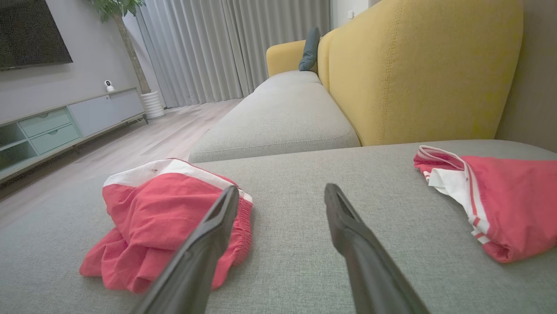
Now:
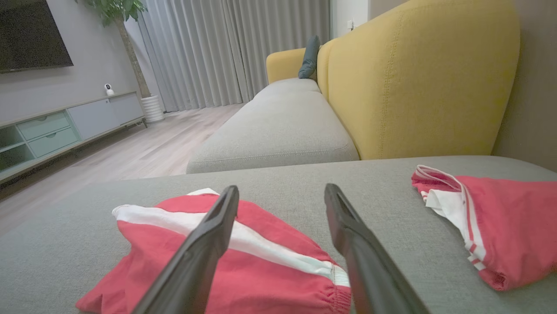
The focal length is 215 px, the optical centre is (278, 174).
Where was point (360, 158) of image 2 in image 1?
[361, 144]
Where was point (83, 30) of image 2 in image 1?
[81, 26]
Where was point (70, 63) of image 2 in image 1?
[70, 60]
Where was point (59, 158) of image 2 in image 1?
[61, 155]
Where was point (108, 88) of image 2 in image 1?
[108, 84]
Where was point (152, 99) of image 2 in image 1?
[152, 95]
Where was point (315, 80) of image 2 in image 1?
[315, 72]
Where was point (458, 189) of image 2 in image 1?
[461, 168]
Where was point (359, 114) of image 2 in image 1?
[361, 102]
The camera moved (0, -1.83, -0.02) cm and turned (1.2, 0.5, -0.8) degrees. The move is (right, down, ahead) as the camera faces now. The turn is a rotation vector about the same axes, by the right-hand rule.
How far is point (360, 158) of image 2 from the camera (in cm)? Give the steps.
Same point in image 1: (361, 144)
Lens distortion: small
With the camera's turn undone = (361, 144) rotated by (-1.2, -0.5, 0.8) degrees = (359, 150)
Parallax in y = 150 - 158 = -8 px, too small to triangulate
Estimated depth ≈ 66.3 cm
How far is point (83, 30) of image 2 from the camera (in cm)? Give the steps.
Same point in image 1: (81, 26)
Lens distortion: too large to triangulate
Estimated depth ≈ 241.7 cm
